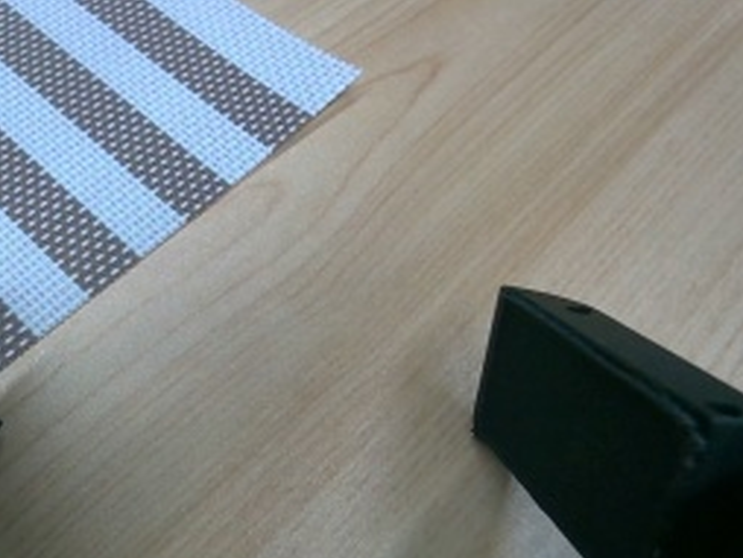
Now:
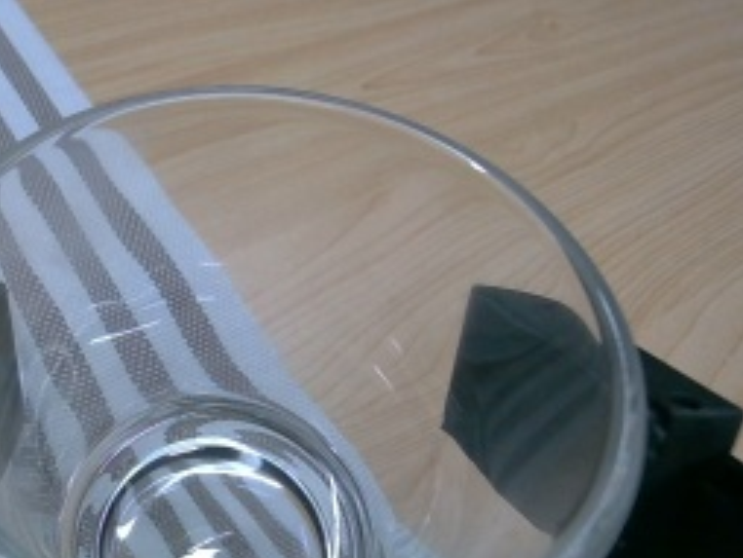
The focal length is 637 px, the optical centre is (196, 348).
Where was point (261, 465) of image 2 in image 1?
out of view
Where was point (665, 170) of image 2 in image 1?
out of view
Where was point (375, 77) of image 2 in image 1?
out of view
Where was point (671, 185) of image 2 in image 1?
out of view
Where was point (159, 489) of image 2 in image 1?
out of view
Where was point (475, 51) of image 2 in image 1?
out of view
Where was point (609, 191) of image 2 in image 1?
out of view
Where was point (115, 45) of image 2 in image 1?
out of view
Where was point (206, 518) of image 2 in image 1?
out of view
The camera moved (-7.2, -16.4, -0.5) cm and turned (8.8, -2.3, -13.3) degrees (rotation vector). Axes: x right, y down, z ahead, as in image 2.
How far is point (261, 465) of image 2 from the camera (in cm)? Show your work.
Match in image 1: out of view, so can't triangulate
Estimated depth ≈ 17.3 cm
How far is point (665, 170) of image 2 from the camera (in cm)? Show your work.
Match in image 1: out of view, so can't triangulate
Estimated depth ≈ 29.1 cm
